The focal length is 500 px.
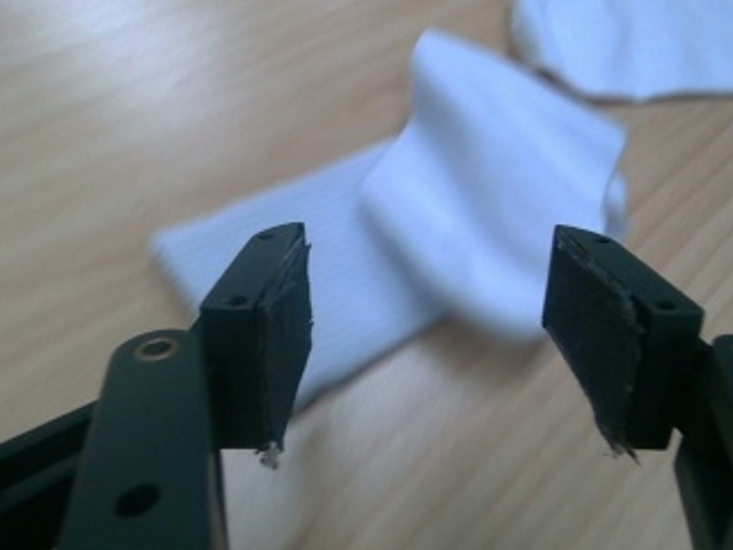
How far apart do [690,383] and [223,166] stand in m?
0.161

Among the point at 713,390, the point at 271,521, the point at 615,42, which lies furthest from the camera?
the point at 615,42

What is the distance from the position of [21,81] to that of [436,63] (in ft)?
0.532

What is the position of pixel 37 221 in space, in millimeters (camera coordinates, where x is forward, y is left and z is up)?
(171, 109, 18)

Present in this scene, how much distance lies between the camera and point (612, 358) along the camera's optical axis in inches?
3.22

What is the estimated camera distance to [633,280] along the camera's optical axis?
0.081m

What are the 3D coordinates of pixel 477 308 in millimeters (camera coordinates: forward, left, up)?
(150, -34, -10)

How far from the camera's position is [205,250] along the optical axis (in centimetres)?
16.0

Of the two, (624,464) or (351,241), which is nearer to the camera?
(624,464)

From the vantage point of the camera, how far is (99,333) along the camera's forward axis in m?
0.152

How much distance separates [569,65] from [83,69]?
0.666ft

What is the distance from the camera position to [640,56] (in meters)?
0.226

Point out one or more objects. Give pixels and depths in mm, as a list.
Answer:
- folded sock (484, 173): 163 mm

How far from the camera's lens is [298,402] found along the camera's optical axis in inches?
5.58

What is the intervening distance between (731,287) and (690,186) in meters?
0.045

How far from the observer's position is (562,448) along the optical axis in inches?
5.46

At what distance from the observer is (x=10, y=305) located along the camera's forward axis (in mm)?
155

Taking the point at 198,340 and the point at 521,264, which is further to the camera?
the point at 521,264
